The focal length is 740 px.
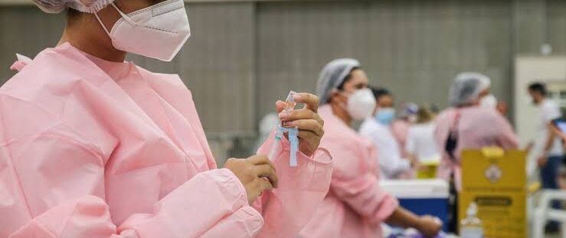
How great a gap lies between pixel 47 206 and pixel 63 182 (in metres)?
0.05

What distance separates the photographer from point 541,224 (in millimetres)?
6094

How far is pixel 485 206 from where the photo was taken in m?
5.10

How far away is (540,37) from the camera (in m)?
13.5

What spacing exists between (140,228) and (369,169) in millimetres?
2128

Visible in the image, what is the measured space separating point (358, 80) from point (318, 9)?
10378mm

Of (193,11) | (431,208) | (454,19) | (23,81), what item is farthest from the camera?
(454,19)

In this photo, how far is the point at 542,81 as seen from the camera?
41.1ft

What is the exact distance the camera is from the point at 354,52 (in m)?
14.0

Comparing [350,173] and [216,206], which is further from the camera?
[350,173]

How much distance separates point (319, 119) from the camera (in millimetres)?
1527

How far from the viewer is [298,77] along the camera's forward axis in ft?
46.2

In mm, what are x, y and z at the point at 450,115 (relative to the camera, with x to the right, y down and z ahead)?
(1396, -29, 6184)

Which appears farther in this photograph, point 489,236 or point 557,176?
point 557,176

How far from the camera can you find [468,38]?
541 inches

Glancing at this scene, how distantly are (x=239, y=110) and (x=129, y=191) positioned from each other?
12.7 metres

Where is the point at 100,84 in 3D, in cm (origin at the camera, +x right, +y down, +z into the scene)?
(-32, -6, 130)

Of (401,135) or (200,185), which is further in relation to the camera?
(401,135)

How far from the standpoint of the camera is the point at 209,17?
530 inches

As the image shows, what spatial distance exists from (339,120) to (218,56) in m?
10.6

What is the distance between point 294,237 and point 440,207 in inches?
123

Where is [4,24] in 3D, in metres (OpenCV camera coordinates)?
(-5.25, -1.77, 14.03)

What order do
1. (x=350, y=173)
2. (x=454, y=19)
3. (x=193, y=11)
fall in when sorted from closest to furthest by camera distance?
(x=350, y=173), (x=193, y=11), (x=454, y=19)
